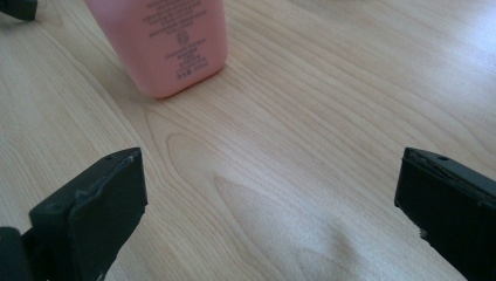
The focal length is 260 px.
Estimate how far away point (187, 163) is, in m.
0.150
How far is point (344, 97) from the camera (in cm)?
17.1
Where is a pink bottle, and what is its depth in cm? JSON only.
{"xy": [164, 33], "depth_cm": 13.6}
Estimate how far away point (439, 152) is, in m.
0.147
